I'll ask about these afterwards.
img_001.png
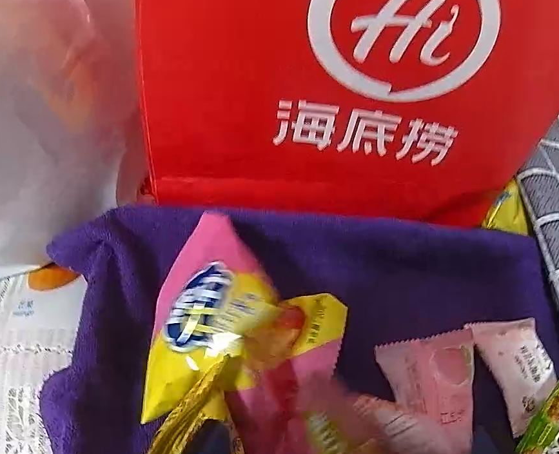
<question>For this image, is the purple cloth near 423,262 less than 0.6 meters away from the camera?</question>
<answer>Yes.</answer>
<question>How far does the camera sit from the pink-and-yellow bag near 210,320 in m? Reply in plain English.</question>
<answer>Along the camera's viewing axis, the pink-and-yellow bag near 210,320 is 0.145 meters out.</answer>
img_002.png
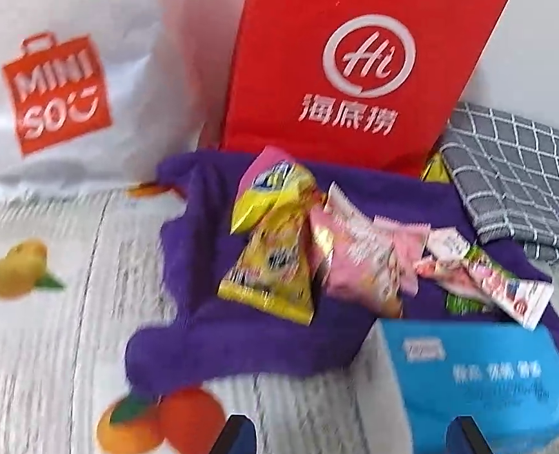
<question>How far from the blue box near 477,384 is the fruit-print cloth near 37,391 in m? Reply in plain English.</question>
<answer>Between the fruit-print cloth near 37,391 and the blue box near 477,384, the distance is 0.281 meters.</answer>
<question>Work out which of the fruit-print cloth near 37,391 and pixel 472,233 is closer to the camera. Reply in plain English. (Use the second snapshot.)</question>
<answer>The nearer to the camera, of the fruit-print cloth near 37,391 and pixel 472,233, is the fruit-print cloth near 37,391.</answer>
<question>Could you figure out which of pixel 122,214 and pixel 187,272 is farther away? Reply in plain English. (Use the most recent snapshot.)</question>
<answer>Of pixel 122,214 and pixel 187,272, the camera is farther from pixel 122,214.</answer>
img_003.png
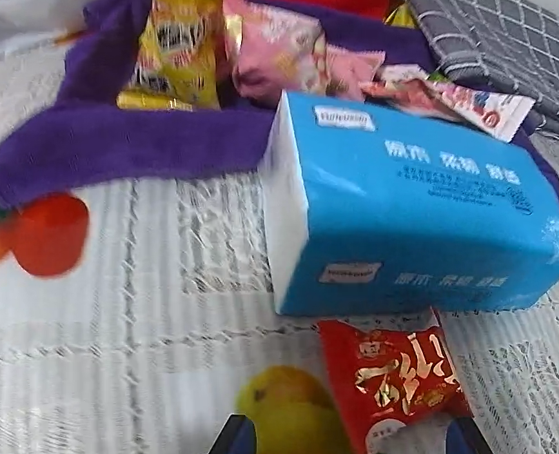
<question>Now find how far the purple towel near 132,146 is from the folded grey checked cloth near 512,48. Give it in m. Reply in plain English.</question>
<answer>A straight line from the folded grey checked cloth near 512,48 to the purple towel near 132,146 would be 0.442 meters long.</answer>
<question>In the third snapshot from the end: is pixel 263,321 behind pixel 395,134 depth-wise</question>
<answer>No.</answer>
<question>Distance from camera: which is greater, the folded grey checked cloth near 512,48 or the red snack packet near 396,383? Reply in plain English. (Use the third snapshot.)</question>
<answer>Comparing the folded grey checked cloth near 512,48 with the red snack packet near 396,383, the object at greater depth is the folded grey checked cloth.</answer>
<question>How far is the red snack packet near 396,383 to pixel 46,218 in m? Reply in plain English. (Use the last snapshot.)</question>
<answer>The real-world distance between the red snack packet near 396,383 and pixel 46,218 is approximately 0.181 meters.</answer>
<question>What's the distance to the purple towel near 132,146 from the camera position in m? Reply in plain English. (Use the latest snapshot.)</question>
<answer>Seen from the camera, the purple towel near 132,146 lies at a depth of 0.191 meters.</answer>
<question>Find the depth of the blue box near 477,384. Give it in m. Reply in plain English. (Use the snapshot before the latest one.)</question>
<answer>The distance from the camera to the blue box near 477,384 is 0.200 meters.</answer>
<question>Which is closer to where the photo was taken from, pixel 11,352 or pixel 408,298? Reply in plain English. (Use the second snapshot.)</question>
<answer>Checking pixel 11,352 against pixel 408,298, the one with less depth is pixel 11,352.</answer>
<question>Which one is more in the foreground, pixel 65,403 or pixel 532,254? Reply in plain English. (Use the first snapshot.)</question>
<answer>Comparing how far pixel 65,403 and pixel 532,254 are from the camera, the nearer is pixel 65,403.</answer>
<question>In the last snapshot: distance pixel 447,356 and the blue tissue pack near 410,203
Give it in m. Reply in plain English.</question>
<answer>In the real scene, pixel 447,356 and the blue tissue pack near 410,203 are separated by 0.064 meters, point to point.</answer>
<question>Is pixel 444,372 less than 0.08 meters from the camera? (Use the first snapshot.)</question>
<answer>No.</answer>
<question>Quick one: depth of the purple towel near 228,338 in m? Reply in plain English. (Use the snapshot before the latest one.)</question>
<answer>The purple towel near 228,338 has a depth from the camera of 0.229 meters.</answer>
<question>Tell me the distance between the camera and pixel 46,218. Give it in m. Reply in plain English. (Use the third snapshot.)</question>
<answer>The image puts pixel 46,218 at a depth of 0.178 meters.</answer>
